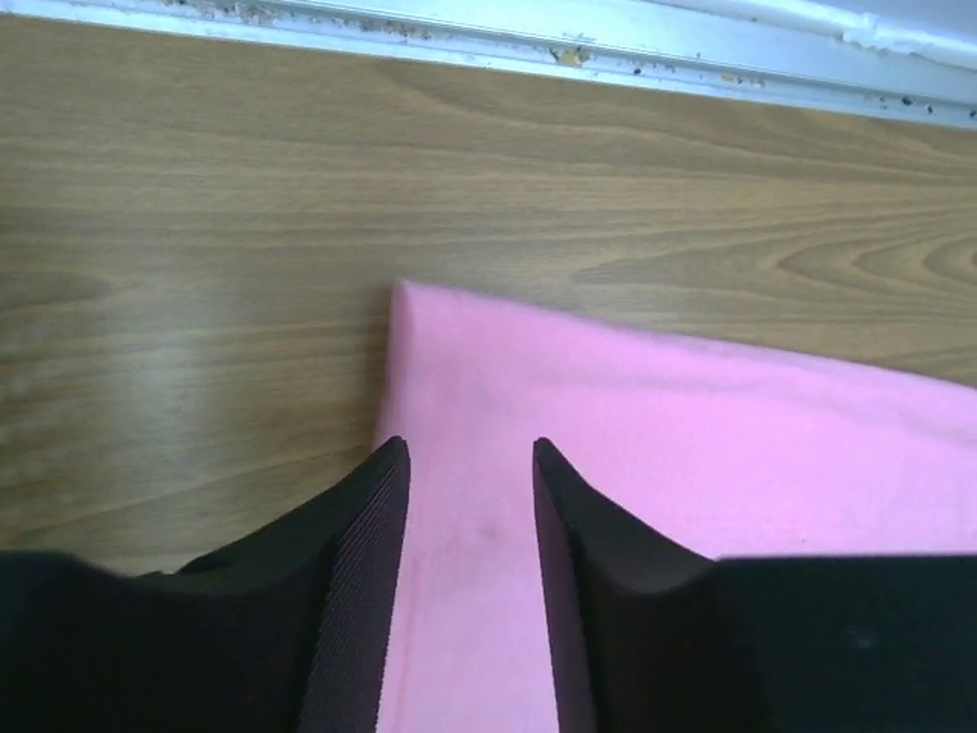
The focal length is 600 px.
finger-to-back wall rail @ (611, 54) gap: 16.4 cm
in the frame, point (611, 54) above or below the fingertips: above
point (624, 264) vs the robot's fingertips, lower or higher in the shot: higher
